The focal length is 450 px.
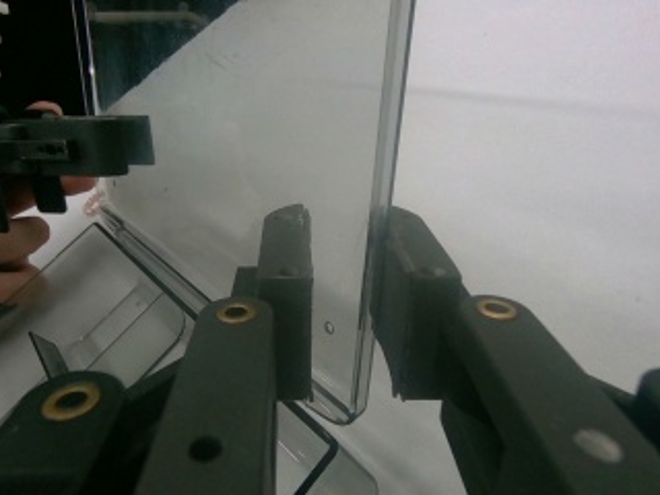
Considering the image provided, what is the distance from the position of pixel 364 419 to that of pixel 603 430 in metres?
0.106

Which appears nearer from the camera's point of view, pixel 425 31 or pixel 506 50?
pixel 506 50

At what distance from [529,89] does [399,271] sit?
184 mm

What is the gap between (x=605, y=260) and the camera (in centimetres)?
15.4

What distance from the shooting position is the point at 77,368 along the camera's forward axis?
21.5 cm

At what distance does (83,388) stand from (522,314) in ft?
0.216

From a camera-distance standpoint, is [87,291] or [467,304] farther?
[87,291]

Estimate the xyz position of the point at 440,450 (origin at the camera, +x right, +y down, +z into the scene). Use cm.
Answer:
(3.2, 6.0, 13.4)

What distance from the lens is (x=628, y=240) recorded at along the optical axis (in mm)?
155

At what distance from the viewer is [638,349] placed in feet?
0.436

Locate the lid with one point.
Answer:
(314, 155)

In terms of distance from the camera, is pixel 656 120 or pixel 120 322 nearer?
pixel 656 120

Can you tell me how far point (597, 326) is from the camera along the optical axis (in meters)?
0.141

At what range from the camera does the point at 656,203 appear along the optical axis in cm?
16.0

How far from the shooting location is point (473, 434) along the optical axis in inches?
2.81

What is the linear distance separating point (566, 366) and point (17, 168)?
20.9 cm

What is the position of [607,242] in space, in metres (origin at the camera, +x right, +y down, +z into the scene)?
(0.095, -0.002, 0.158)

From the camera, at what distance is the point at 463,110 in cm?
23.5
